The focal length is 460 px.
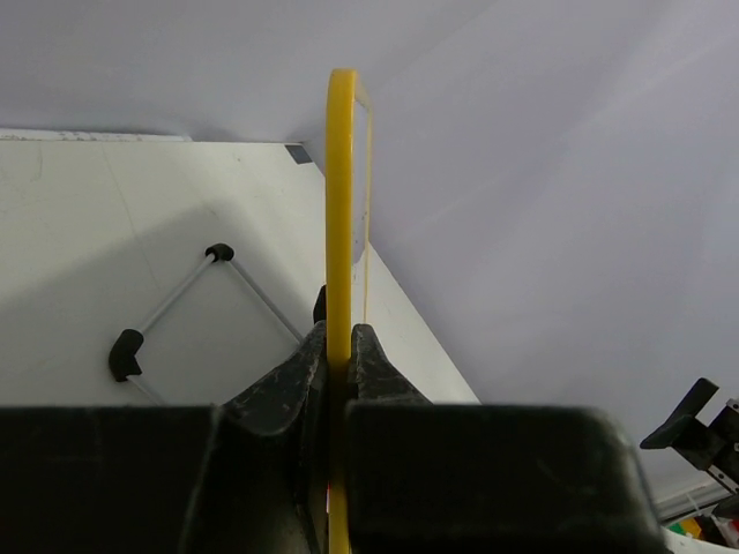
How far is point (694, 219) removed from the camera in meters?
0.79

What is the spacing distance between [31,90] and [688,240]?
0.94 metres

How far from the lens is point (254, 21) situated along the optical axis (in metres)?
0.32

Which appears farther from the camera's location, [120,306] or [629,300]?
[629,300]

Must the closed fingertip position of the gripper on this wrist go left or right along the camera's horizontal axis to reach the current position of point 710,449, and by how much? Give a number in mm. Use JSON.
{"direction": "right", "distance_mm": 435}

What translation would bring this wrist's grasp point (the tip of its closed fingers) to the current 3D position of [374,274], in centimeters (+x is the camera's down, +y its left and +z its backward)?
(-2.8, -2.8, -57.8)

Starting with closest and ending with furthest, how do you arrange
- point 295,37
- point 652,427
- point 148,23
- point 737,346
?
1. point 148,23
2. point 295,37
3. point 737,346
4. point 652,427

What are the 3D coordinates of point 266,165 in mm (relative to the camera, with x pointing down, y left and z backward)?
(-140, 115, -549)

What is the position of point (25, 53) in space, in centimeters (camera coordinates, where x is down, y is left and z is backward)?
(-10.8, 15.8, -21.2)

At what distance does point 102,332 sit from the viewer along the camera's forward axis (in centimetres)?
20.7

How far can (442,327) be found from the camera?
2.941ft

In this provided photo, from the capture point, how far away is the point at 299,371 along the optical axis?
100 mm

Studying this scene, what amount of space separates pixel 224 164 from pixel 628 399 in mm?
886

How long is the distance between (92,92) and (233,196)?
0.16 m

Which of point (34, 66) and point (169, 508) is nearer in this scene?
point (169, 508)

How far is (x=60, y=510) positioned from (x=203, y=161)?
1.342 feet

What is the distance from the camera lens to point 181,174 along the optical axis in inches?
13.91

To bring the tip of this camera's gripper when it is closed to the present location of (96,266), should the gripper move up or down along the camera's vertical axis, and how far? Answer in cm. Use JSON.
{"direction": "up", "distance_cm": 2.5}

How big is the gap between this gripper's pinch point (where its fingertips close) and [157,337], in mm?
134

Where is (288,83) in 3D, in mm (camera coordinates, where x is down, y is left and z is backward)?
(-209, 77, -476)

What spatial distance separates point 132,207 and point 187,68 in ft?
0.36

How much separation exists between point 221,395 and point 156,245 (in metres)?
0.10

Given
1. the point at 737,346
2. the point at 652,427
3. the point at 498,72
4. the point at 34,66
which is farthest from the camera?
the point at 652,427

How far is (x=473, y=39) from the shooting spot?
748 millimetres

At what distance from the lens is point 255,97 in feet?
1.46

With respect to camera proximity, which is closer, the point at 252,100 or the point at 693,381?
the point at 252,100

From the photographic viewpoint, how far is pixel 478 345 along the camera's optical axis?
903mm
